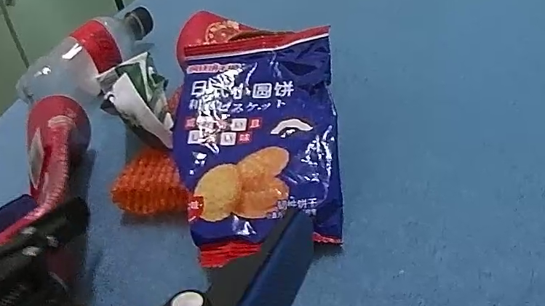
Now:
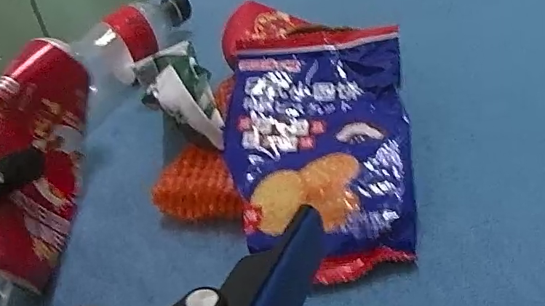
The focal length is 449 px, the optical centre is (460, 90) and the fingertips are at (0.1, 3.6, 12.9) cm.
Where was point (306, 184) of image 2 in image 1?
[242, 176]
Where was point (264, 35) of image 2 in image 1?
[211, 41]
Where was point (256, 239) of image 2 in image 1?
[199, 227]
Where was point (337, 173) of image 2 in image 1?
[270, 165]
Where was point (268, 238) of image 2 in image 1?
[209, 225]
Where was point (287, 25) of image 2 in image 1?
[234, 31]
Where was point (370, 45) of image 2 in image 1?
[303, 45]
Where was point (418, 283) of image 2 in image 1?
[344, 266]
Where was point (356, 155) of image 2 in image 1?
[287, 148]
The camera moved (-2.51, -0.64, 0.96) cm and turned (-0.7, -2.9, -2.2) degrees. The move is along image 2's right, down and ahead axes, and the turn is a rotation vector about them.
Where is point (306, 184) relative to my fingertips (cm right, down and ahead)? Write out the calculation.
Same point in image 1: (242, 176)
Lens distortion: too large to triangulate
Depth by eye ≈ 17.6 cm
Right of the camera ≈ -6.4 cm
Down from the camera ≈ 3.9 cm
From the fingertips = (right, down, depth) - fingertips = (-6.4, 3.9, 17.6) - (0.1, 3.6, 12.9) = (-6.5, 0.3, 4.7) cm
Would closing now pinch that exact spot? no
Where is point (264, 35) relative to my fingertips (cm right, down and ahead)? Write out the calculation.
Same point in image 1: (211, 41)
Lens distortion: too large to triangulate
Depth by eye ≈ 26.2 cm
Right of the camera ≈ -12.4 cm
Down from the camera ≈ -3.5 cm
From the fingertips = (right, down, depth) - fingertips = (-12.4, -3.5, 26.2) - (0.1, 3.6, 12.9) = (-12.5, -7.1, 13.3) cm
Would closing now pinch that exact spot? no
